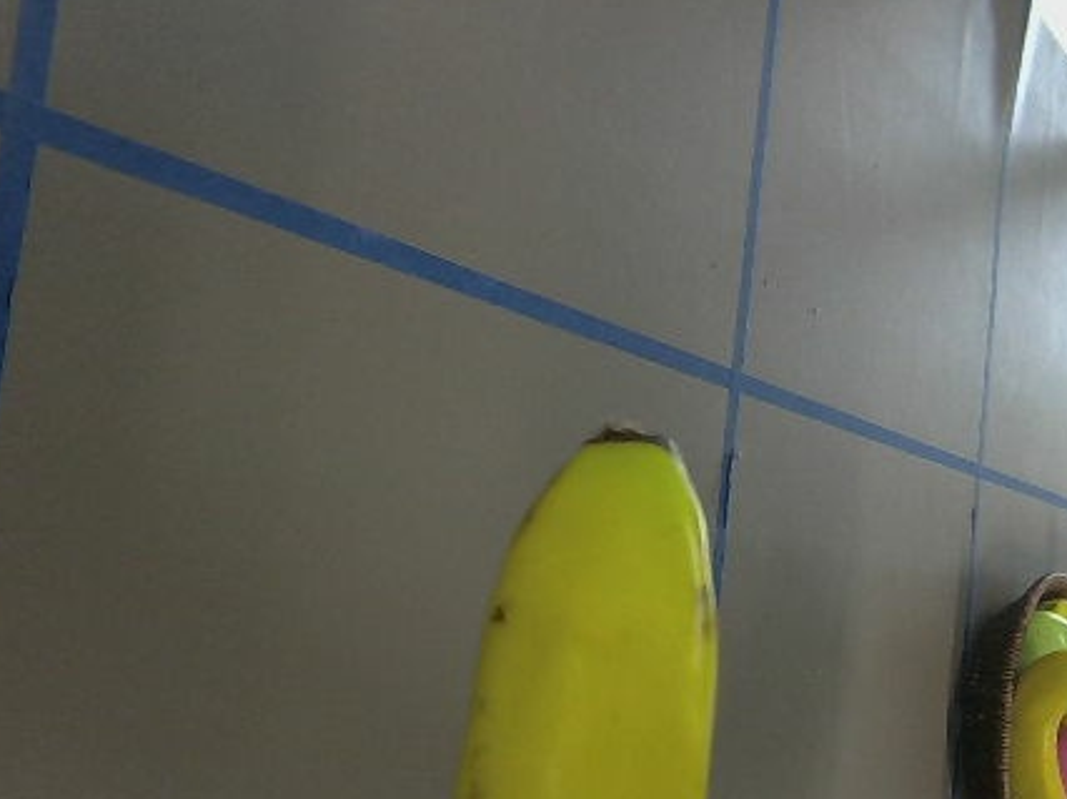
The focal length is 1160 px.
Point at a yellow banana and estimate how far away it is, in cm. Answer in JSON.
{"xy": [584, 777], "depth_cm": 14.7}
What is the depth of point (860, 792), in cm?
74.1
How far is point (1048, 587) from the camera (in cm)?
90.9
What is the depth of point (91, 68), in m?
0.316
